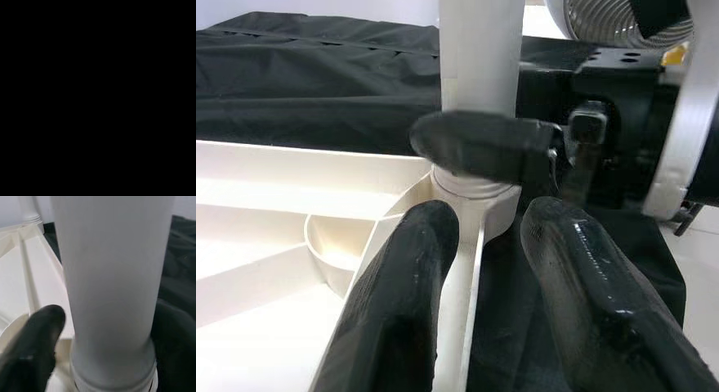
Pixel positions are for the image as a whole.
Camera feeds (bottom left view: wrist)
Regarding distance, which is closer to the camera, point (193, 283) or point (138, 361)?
point (138, 361)

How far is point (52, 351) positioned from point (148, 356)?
0.042 m

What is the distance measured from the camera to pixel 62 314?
0.271 ft

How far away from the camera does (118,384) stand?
0.073 meters

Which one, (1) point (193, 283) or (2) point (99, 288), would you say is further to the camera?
(1) point (193, 283)

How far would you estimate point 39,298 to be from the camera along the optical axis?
25.5 cm

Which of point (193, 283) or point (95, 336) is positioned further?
point (193, 283)

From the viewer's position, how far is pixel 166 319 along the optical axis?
7.2 cm

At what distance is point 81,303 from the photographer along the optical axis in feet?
0.207

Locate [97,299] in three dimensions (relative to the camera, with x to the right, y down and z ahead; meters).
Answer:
(0.000, 0.002, 0.059)

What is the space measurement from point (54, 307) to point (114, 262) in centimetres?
4.5

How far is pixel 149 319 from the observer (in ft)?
0.228

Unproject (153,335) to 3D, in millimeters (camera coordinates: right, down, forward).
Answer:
(25, 19, 77)

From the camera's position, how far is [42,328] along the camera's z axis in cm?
6.7

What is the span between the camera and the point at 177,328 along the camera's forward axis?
67 millimetres
